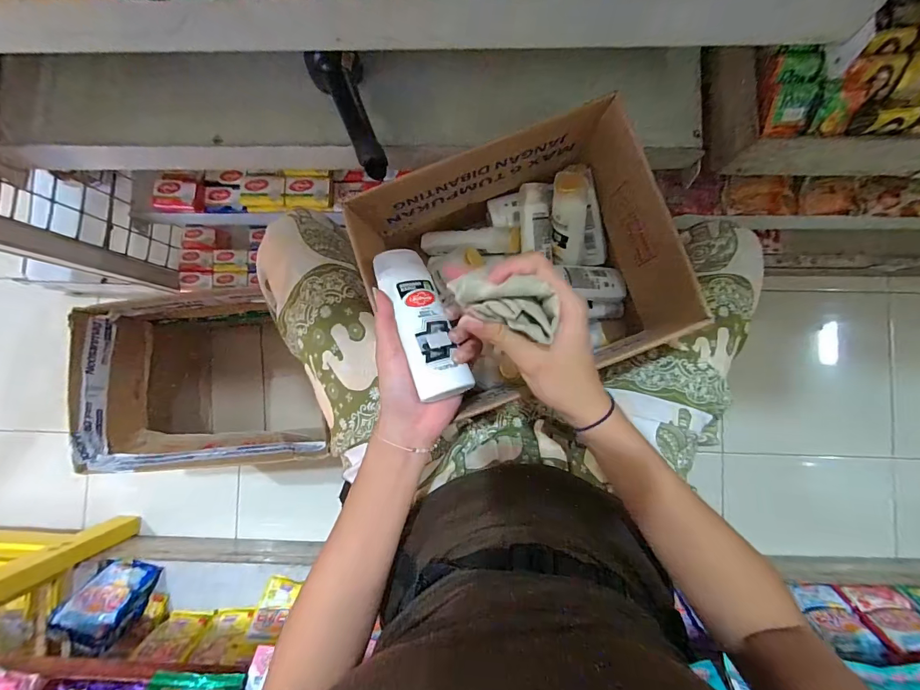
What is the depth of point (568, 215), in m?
0.446
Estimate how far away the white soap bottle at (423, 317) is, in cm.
33.8
